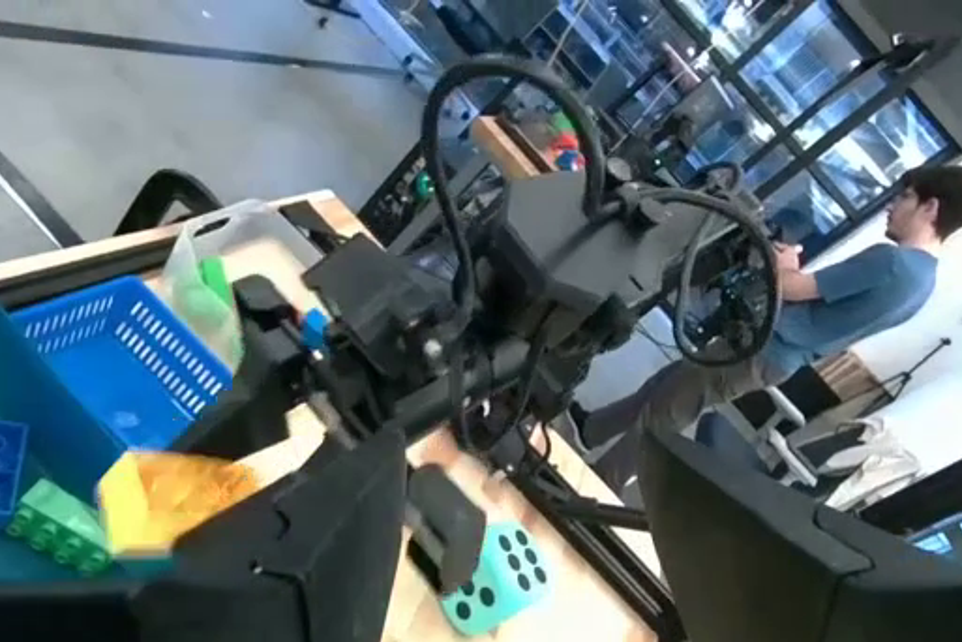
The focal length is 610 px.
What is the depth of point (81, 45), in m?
2.08
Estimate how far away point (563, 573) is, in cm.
73.5
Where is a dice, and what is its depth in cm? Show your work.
Pixel: (507, 584)
Edge pixels: (442, 606), (537, 549)
Apparent size = √((537 − 442)² + (606 − 549)²) = 111 px
Real size ≈ 10.4 cm
Distance from the camera = focal length × real size ÷ apparent size = 610 × 10.4 ÷ 111 = 57.2 cm
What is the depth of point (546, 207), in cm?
26.0
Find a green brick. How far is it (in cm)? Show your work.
Pixel: (57, 526)
Edge pixels: (19, 502), (108, 553)
Apparent size = √((108 − 19)² + (553 − 502)²) = 103 px
Real size ≈ 5.8 cm
Distance from the camera = focal length × real size ÷ apparent size = 610 × 5.8 ÷ 103 = 34.3 cm
